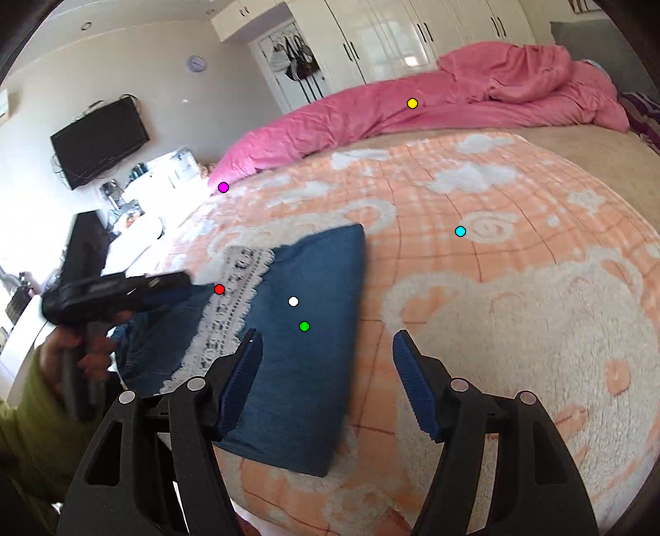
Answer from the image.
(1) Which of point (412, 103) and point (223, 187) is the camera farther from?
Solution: Depth comparison of point (412, 103) and point (223, 187): the farther is point (223, 187).
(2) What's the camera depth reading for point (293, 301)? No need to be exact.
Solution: The depth of point (293, 301) is 22 centimetres.
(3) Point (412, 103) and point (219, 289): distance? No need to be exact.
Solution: The distance from point (412, 103) to point (219, 289) is 75 centimetres.
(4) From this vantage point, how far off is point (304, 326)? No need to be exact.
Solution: The distance between the lens and point (304, 326) is 19 centimetres.
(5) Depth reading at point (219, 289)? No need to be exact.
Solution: In camera coordinates, point (219, 289) has a depth of 26 centimetres.
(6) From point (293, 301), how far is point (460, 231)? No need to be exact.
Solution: The distance from point (293, 301) to point (460, 231) is 18 centimetres.
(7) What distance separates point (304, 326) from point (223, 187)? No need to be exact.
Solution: The distance separating point (304, 326) and point (223, 187) is roughly 105 centimetres.
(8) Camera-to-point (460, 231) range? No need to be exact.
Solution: The distance from the camera to point (460, 231) is 23 centimetres.
